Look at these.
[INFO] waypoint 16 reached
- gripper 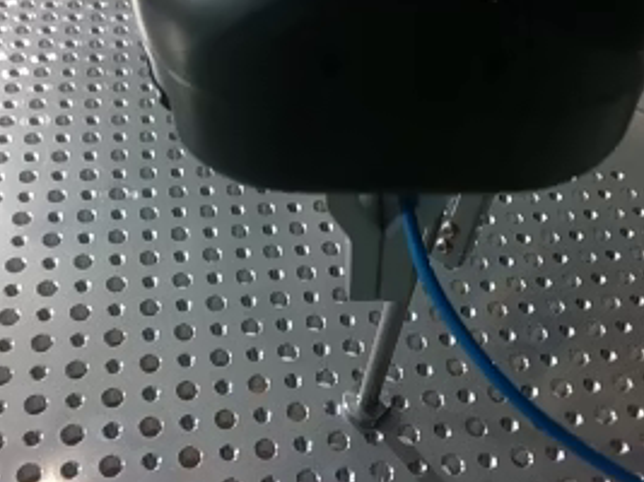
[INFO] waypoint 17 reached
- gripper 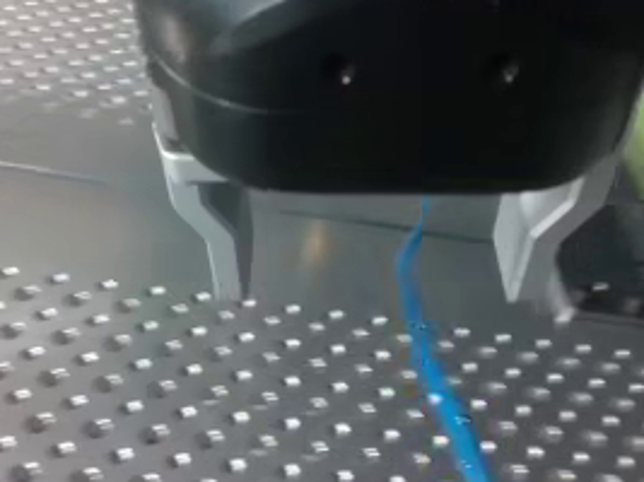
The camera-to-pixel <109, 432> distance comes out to 0.265 metres.
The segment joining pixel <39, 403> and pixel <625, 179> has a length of 0.370 metres.
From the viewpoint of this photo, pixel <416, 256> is 0.371 metres away.
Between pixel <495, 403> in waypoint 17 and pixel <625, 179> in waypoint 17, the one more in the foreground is pixel <495, 403> in waypoint 17.
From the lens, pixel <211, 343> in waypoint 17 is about 0.304 metres away.
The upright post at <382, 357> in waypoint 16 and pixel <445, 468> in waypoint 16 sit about 0.056 metres from each other.
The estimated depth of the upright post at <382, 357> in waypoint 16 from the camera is 0.264 metres.
